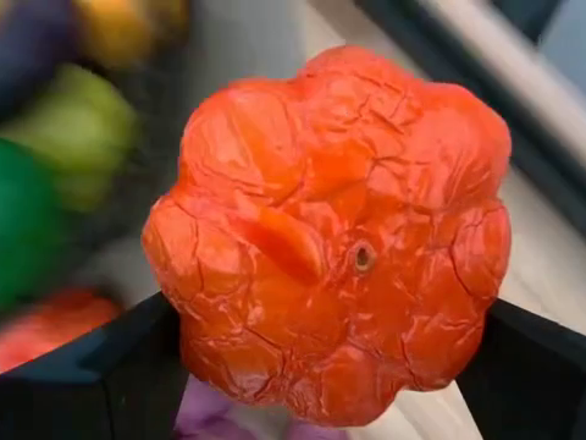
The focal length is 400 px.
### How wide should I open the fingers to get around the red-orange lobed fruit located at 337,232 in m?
Roughly 0.066 metres.

